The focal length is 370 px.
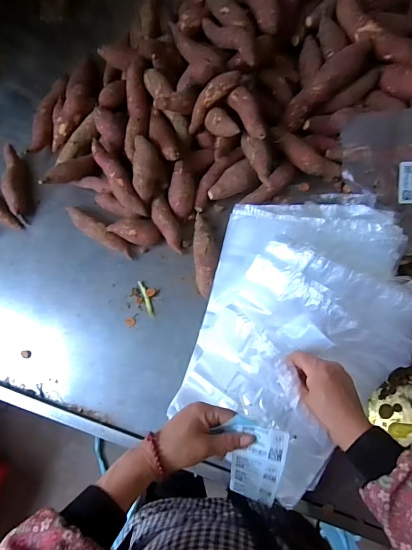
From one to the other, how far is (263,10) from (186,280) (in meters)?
0.445

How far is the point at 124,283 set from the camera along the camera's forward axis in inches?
23.66

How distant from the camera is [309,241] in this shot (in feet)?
1.638

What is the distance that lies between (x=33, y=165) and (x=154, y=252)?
280 mm

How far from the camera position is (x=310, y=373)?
1.411ft

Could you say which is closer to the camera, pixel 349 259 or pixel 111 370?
pixel 349 259

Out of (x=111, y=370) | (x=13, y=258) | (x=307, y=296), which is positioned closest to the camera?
(x=307, y=296)

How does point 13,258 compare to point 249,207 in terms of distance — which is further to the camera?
point 13,258

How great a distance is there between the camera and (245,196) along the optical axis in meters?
0.612

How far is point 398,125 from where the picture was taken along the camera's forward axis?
1.848 feet

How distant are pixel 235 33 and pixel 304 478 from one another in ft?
2.203

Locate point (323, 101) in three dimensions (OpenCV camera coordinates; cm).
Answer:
(18.2, -26.8, 60.5)

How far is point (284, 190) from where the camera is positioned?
2.030 ft

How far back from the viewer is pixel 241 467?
0.438m

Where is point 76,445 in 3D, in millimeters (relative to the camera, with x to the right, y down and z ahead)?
(-442, 584, 1205)

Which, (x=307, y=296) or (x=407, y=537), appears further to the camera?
(x=307, y=296)

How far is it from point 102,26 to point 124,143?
0.264 m

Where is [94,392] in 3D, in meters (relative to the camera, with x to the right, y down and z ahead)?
(-0.177, 0.186, 0.565)

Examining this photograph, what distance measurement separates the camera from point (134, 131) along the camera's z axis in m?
0.614

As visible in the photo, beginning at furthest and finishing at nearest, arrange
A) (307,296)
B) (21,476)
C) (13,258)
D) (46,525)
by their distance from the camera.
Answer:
1. (21,476)
2. (13,258)
3. (307,296)
4. (46,525)

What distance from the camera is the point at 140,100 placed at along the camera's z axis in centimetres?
62.6

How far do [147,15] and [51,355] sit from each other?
597mm

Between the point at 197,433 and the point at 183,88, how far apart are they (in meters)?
0.516
